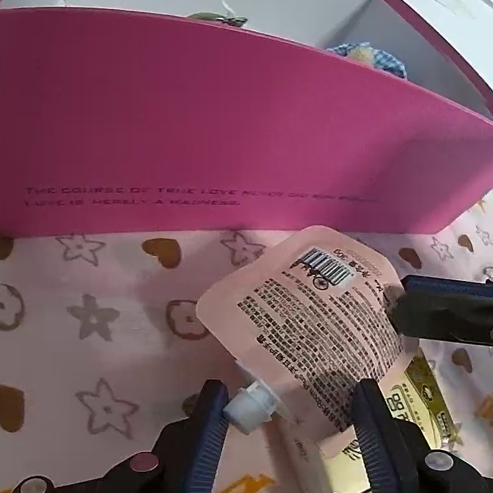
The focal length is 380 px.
1. In standard image pixel coordinates, would the check x(the white spout cap at pixel column 250, row 409) > x(the pale yellow pack at pixel column 334, row 467) pass?
(a) yes (b) no
(b) no
2. Counting sideways only, which of the pale yellow pack at pixel column 334, row 467 or the white spout cap at pixel column 250, row 409 sits farther from the left side of the frame?
(a) the pale yellow pack (b) the white spout cap
(a) the pale yellow pack
